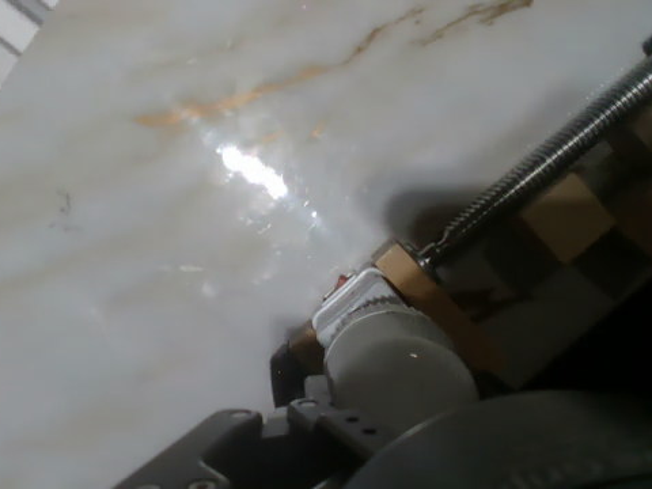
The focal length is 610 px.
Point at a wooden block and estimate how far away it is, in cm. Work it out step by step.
Pixel: (427, 298)
Edge pixels: (384, 252), (496, 371)
Size in the image = √((496 − 384)² + (371 − 252)²) = 163 px
Real size ≈ 7.5 cm
Depth = focal length × real size ÷ size in the image = 610 × 7.5 ÷ 163 = 28.1 cm
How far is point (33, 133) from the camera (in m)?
0.305
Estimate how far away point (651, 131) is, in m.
0.263
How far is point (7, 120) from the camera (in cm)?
30.5
